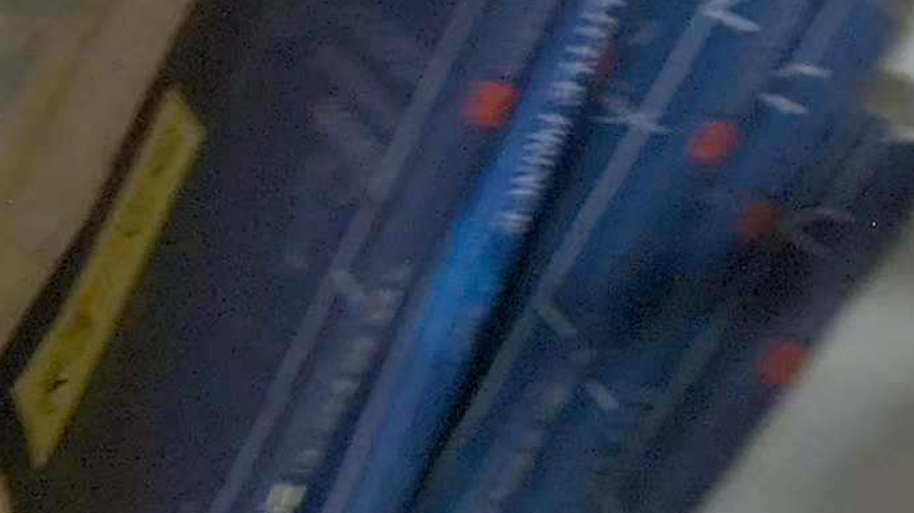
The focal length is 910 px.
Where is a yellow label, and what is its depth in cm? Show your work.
Pixel: (51, 381)
Endpoints: (25, 434), (191, 111)
Size in the image = √((191 - 25)² + (434 - 111)²) = 363 px
Physical size ≈ 8.4 cm
Depth = focal length × physical size / size in the image = 910 × 8.4 / 363 = 21.1 cm
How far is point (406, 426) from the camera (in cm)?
12.7
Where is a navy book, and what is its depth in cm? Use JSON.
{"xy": [169, 397], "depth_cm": 17.5}
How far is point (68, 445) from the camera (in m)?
0.205
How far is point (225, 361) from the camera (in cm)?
16.3
